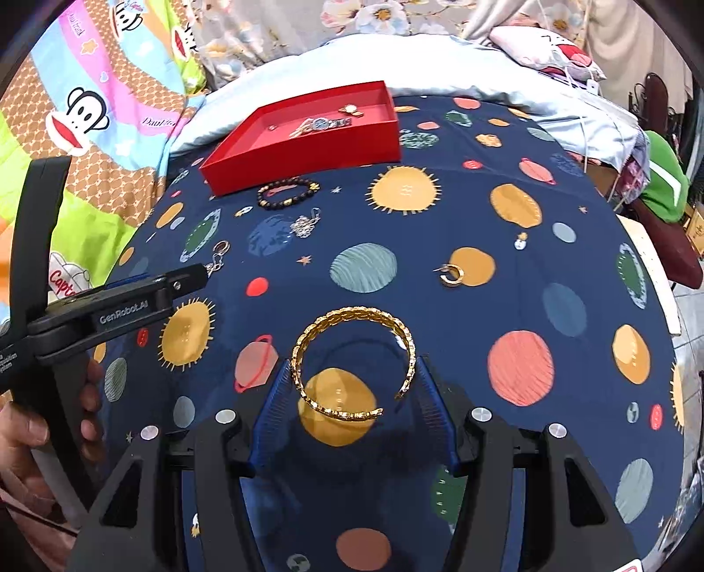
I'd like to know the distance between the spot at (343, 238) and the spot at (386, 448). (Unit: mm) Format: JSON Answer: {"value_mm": 162}
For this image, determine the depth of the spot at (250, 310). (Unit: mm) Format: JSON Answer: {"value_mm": 200}
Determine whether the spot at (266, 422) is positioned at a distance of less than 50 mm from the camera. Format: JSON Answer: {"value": false}
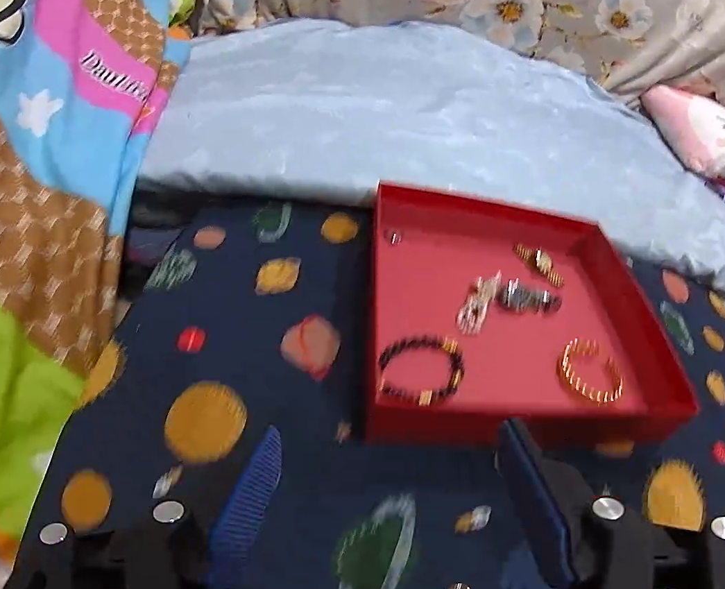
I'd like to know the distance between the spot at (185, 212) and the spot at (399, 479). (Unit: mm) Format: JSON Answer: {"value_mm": 344}
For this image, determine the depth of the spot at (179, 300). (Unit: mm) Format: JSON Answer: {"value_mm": 318}
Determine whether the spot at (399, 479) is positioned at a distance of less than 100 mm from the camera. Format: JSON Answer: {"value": false}
